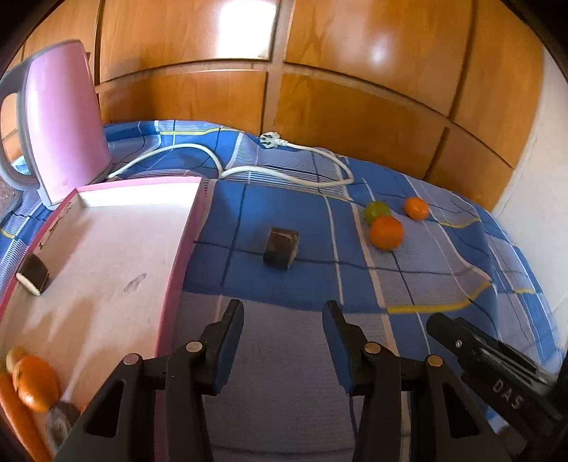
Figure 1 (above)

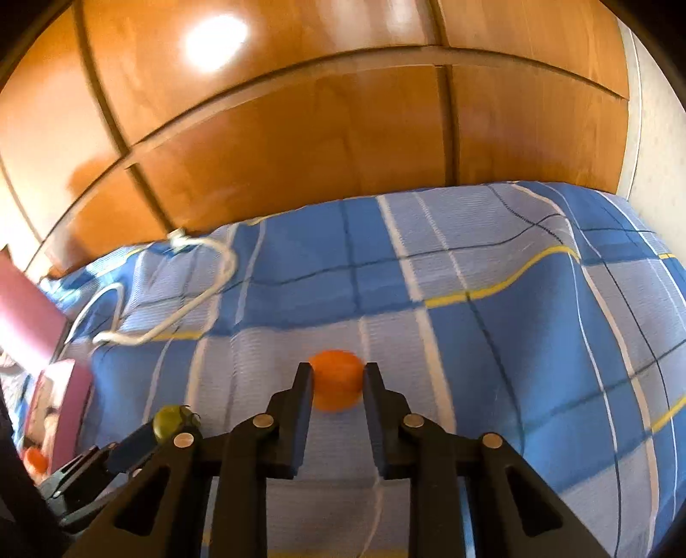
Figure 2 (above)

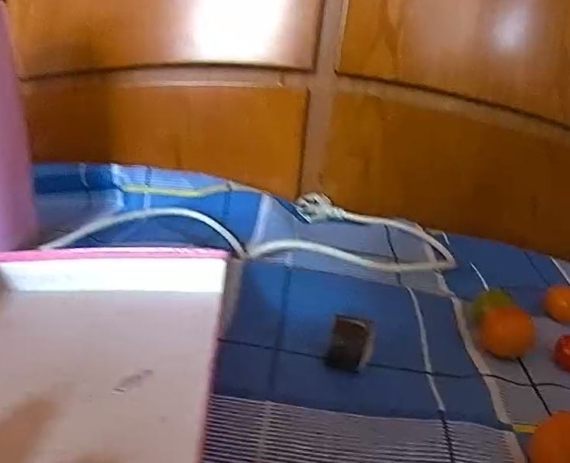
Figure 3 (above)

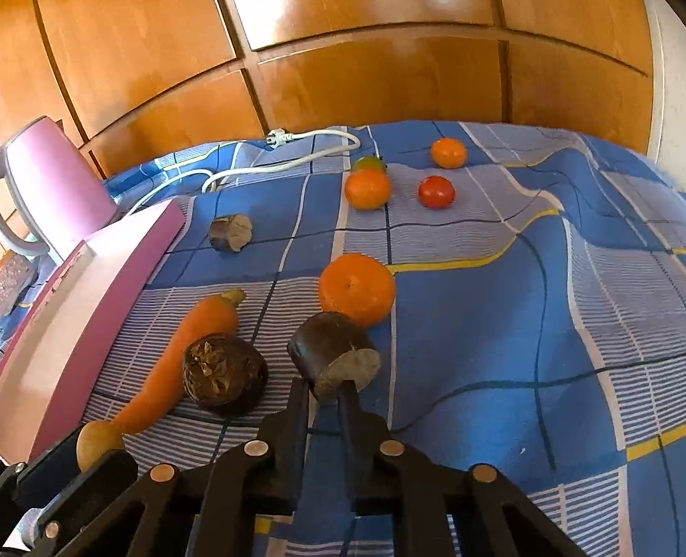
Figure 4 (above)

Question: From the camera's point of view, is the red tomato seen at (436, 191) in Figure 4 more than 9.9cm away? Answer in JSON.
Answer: {"value": true}

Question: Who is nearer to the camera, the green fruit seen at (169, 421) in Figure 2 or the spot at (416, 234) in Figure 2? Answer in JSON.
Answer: {"value": "green fruit seen at (169, 421) in Figure 2"}

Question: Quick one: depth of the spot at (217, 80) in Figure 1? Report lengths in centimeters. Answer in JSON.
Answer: {"value_cm": 28.8}

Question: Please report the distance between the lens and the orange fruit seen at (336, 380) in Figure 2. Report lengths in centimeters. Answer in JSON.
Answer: {"value_cm": 12.2}

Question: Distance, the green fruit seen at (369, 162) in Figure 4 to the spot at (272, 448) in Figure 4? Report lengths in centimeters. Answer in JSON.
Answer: {"value_cm": 24.9}

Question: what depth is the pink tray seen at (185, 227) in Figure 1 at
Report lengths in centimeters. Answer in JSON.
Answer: {"value_cm": 14.8}

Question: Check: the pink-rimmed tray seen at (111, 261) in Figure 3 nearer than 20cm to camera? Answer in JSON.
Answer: {"value": false}

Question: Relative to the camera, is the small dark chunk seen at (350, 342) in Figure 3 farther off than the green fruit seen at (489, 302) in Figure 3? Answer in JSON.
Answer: {"value": false}

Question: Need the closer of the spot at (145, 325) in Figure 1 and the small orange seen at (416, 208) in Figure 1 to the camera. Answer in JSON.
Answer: {"value": "spot at (145, 325) in Figure 1"}

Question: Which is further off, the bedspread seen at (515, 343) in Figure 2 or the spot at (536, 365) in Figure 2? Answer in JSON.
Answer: {"value": "bedspread seen at (515, 343) in Figure 2"}

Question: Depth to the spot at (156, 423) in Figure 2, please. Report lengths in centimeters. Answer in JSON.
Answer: {"value_cm": 12.5}

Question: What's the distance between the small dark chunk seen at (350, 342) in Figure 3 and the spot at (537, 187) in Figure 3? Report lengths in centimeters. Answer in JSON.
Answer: {"value_cm": 38.6}

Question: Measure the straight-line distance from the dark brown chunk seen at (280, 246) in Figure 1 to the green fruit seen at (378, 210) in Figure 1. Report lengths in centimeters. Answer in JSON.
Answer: {"value_cm": 13.5}

